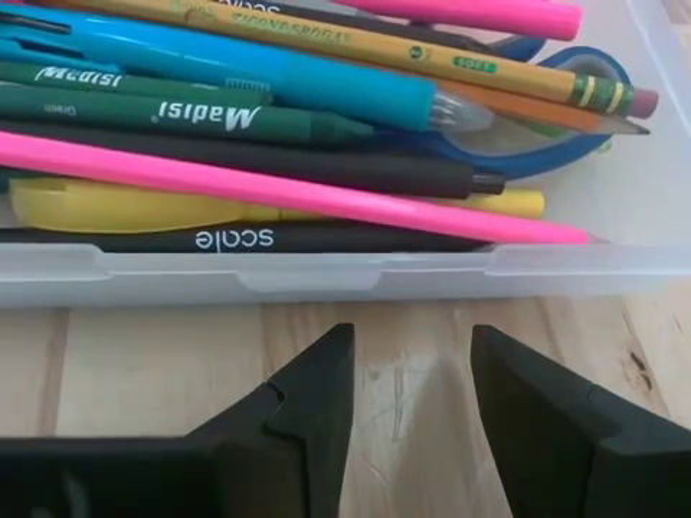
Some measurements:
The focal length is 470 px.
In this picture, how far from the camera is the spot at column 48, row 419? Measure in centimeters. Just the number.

10

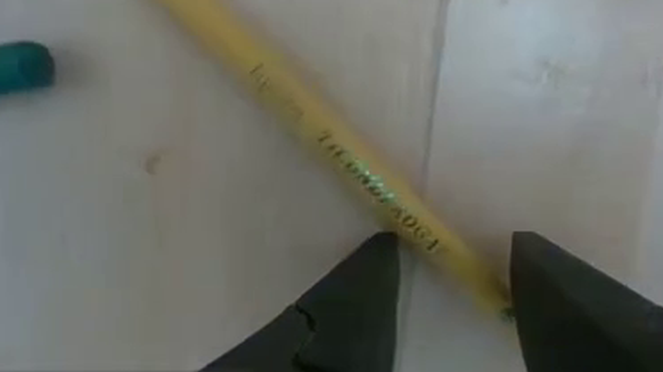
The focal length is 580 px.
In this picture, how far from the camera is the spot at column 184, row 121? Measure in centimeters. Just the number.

10

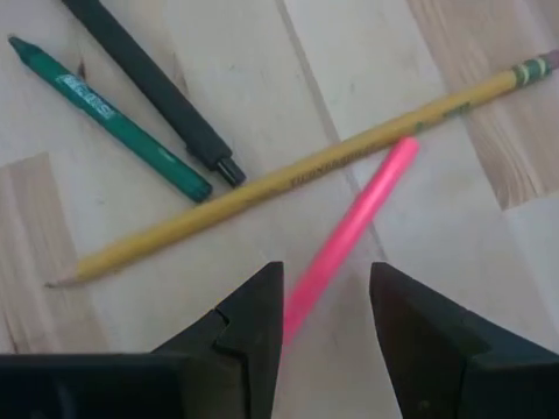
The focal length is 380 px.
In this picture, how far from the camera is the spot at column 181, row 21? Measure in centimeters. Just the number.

14

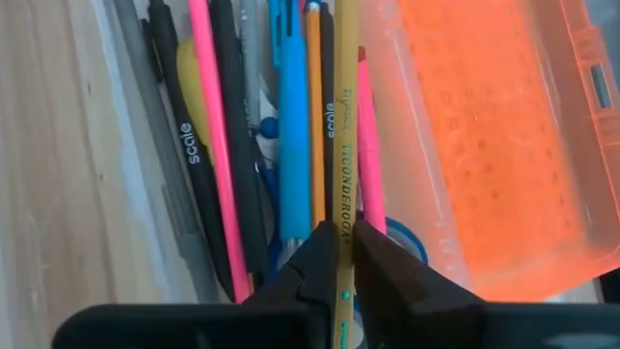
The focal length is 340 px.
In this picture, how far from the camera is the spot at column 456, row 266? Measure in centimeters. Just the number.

17

